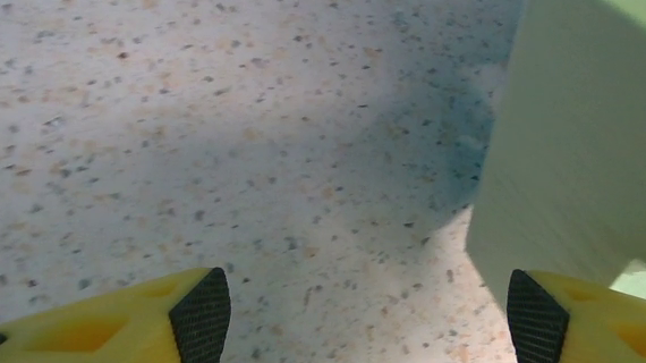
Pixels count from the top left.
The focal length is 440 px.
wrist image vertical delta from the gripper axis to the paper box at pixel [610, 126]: up: 1.5 inches
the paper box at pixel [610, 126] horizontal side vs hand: right
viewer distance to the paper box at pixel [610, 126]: 3.0 inches
